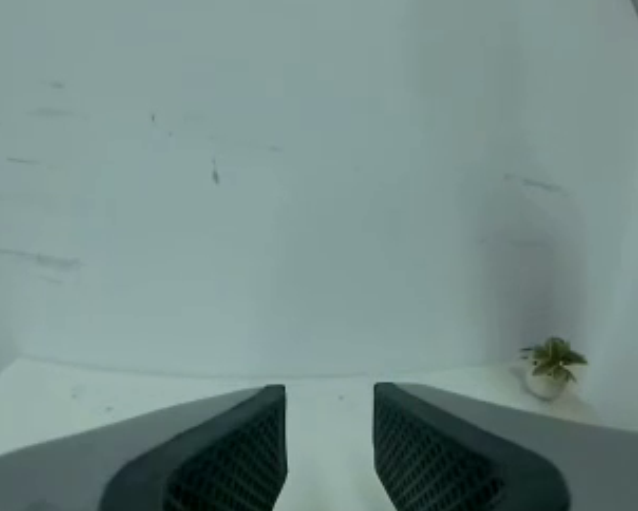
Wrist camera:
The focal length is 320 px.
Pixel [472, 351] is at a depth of 18.1in.
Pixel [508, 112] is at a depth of 14.9in.
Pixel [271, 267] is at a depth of 14.0in.
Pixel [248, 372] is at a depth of 14.9in.
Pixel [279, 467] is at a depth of 4.2in.
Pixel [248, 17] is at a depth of 11.1in.
